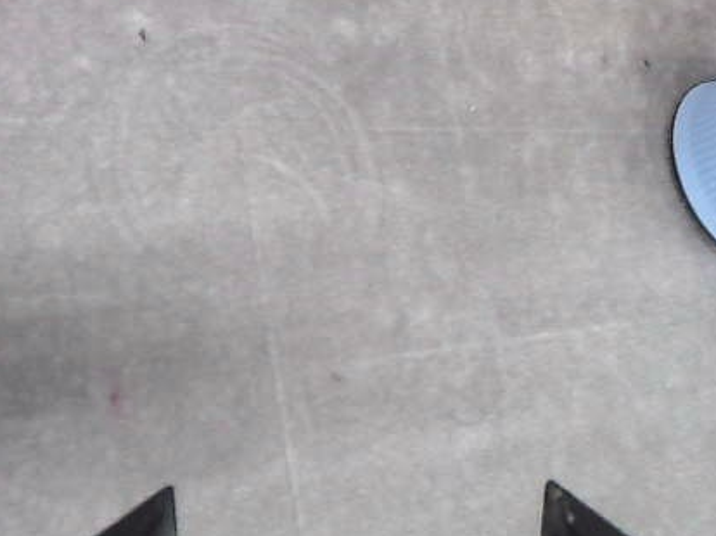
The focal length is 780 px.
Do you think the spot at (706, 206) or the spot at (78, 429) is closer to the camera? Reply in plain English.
The spot at (78, 429) is the nearer one.
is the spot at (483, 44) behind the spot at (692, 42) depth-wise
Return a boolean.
False
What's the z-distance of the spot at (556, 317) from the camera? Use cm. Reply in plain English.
Roughly 30 cm.
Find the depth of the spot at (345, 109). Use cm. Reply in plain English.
About 28 cm from the camera.
